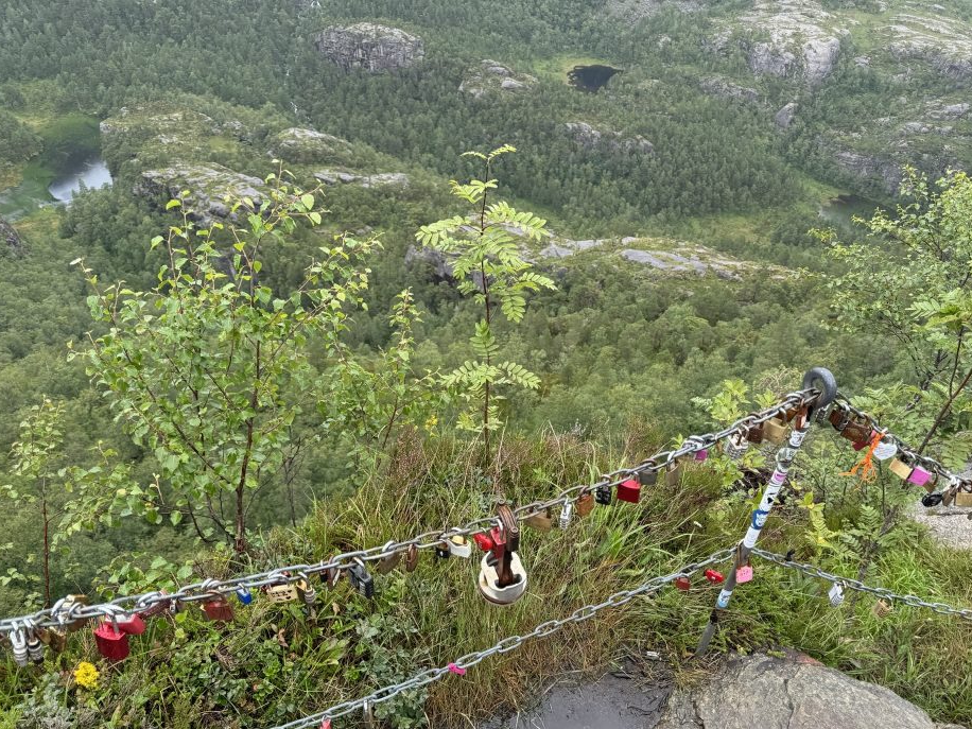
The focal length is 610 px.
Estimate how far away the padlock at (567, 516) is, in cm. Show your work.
Opposite edges: (570, 499), (561, 529)
True size ~ 15.0 cm
Size in pixels = sqrt((570 - 561)**2 + (529 - 499)**2) = 31 px
Depth = focal length * true size / size in pixels = 610 * 15.0 / 31 = 295.2 cm
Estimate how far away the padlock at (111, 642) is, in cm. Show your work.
Opposite edges: (110, 622), (110, 662)
True size ~ 15.0 cm
Size in pixels = 662 - 622 = 40 px
Depth = focal length * true size / size in pixels = 610 * 15.0 / 40 = 228.8 cm
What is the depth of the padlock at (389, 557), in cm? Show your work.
Opposite edges: (394, 540), (382, 573)
True size ~ 15.7 cm
Size in pixels = sqrt((394 - 382)**2 + (573 - 540)**2) = 35 px
Depth = focal length * true size / size in pixels = 610 * 15.7 / 35 = 273.6 cm
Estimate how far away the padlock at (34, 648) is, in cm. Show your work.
Opposite edges: (33, 630), (38, 662)
True size ~ 12.3 cm
Size in pixels = sqrt((38 - 33)**2 + (662 - 630)**2) = 32 px
Depth = focal length * true size / size in pixels = 610 * 12.3 / 32 = 234.5 cm
